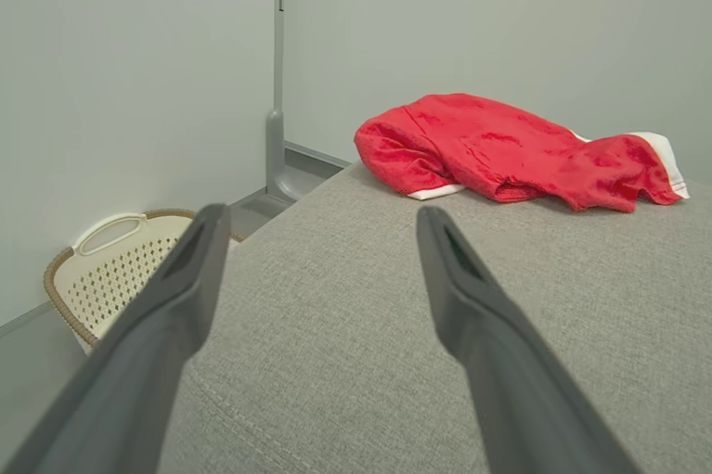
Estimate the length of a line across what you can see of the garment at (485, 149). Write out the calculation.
True span ≈ 29.9 cm
Edge pixels: (354, 141), (676, 162)
Span in pixels = √((676 − 354)² + (162 − 141)²) = 323 px
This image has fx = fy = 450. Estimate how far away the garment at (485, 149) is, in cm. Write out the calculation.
Depth = focal length × true span / span in pixels = 450 × 29.9 / 323 = 41.7 cm
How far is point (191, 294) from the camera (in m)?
0.08
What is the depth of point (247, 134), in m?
0.85
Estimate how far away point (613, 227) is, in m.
0.37
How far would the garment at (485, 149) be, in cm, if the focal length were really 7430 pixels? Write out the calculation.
Depth = focal length × true span / span in pixels = 7430 × 29.9 / 323 = 687.8 cm
